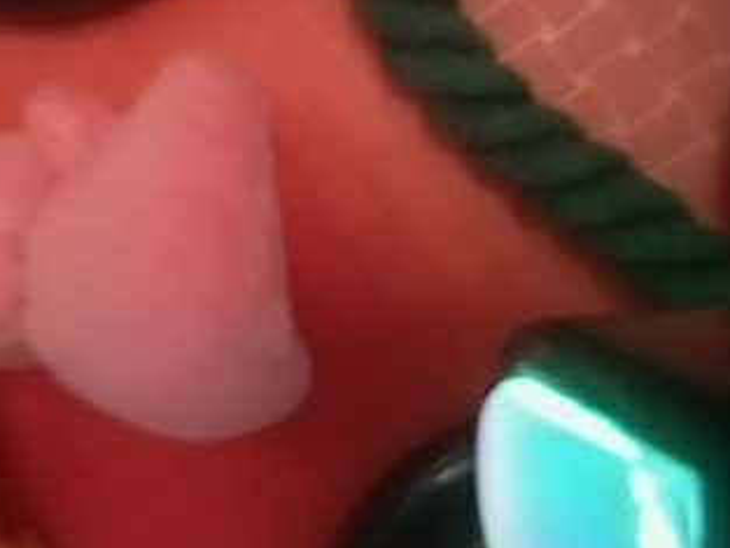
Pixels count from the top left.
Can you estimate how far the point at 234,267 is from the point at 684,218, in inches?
2.3 in
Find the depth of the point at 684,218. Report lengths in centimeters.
10.5 cm
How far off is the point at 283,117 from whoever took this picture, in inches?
4.5 in
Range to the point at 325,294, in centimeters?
11.8 cm
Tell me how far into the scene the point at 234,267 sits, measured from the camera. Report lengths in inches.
3.4 in
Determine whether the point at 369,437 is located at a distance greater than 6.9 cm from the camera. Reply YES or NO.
YES
